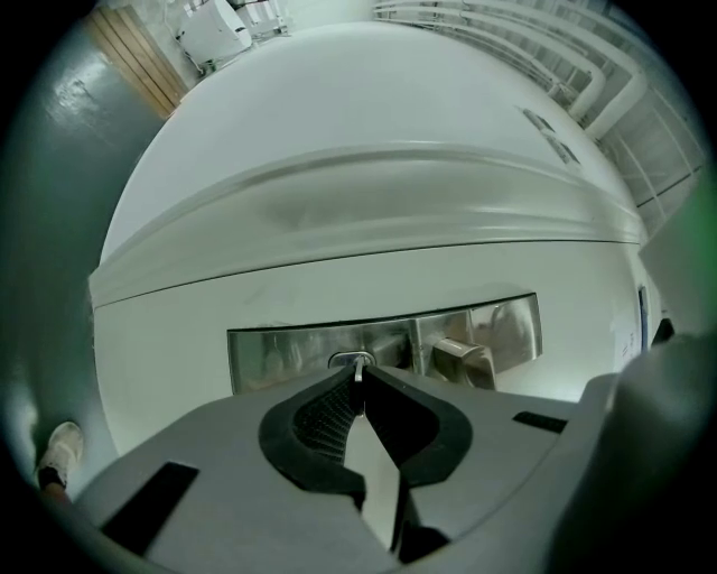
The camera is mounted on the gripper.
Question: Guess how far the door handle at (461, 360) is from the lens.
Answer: About 80 millimetres.

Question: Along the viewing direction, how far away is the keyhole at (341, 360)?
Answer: Depth: 129 millimetres.

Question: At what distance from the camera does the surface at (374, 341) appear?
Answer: Approximately 130 millimetres.

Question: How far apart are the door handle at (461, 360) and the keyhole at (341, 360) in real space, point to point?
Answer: It comes to 87 millimetres.

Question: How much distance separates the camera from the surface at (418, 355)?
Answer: The depth is 124 millimetres.

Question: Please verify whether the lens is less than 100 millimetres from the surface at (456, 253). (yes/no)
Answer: No.

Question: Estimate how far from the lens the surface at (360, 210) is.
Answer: Roughly 146 millimetres.

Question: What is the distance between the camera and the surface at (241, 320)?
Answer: Around 145 millimetres.

